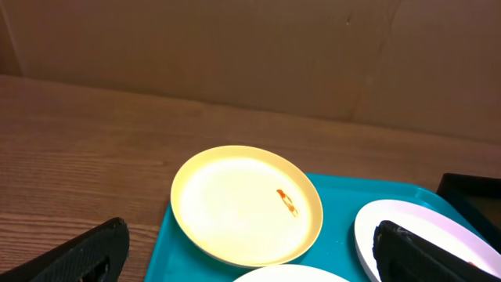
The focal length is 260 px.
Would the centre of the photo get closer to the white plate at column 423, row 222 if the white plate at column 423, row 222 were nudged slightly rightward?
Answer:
No
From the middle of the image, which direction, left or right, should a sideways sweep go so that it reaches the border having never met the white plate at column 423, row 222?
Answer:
Left
